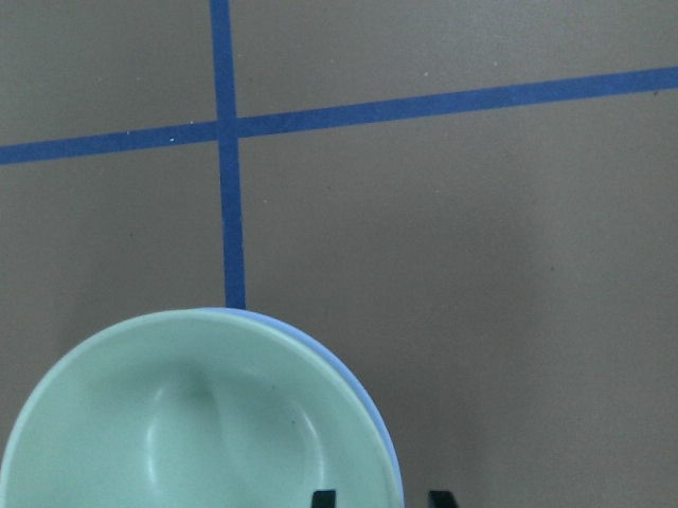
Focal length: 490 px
The green bowl @ (x=192, y=424) has a depth from the camera of 21cm.
Seen from the camera, the spot at pixel (x=515, y=473) lies at a depth of 21cm.
Between the spot at pixel (x=79, y=229) and the spot at pixel (x=42, y=393), the nearer to the camera turns out to be the spot at pixel (x=42, y=393).
The distance between the lens and the spot at pixel (x=56, y=86) is 25cm.
